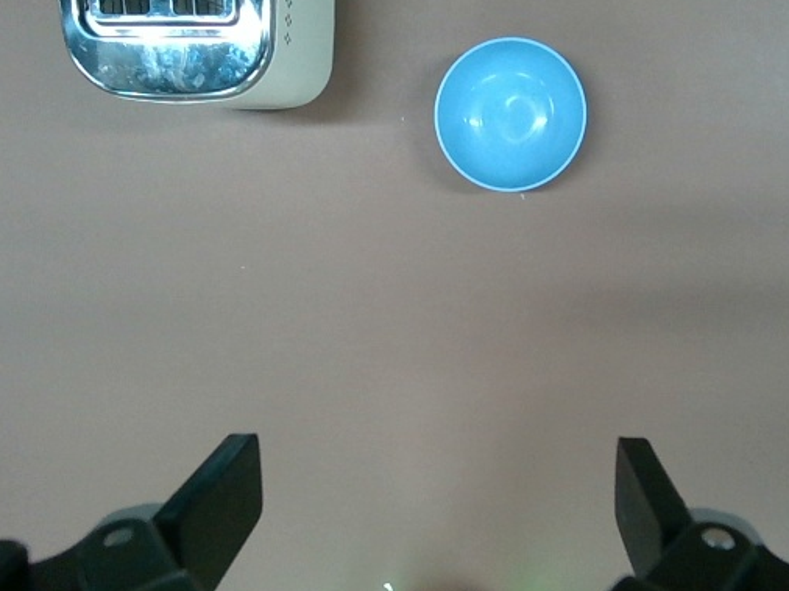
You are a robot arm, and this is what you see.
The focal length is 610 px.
[request] For a two-finger grasp, how wide is the blue bowl?
[reply] Roughly 5.5 inches.
